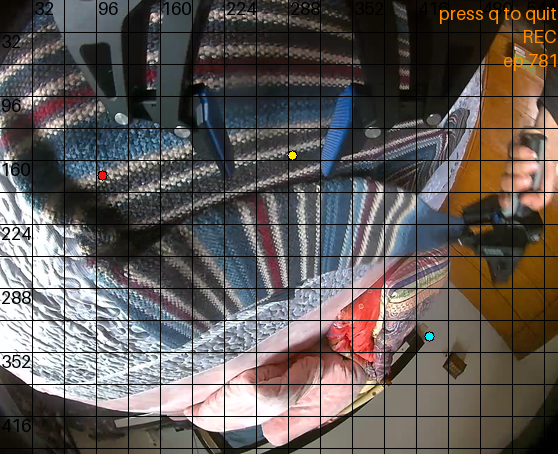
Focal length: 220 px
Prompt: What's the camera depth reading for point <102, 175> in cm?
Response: 9.3 centimeters.

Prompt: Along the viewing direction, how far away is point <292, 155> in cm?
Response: 17.2 centimeters.

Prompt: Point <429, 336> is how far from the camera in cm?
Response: 150.4 centimeters.

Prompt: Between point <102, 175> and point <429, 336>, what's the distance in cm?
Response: 241.9 centimeters.

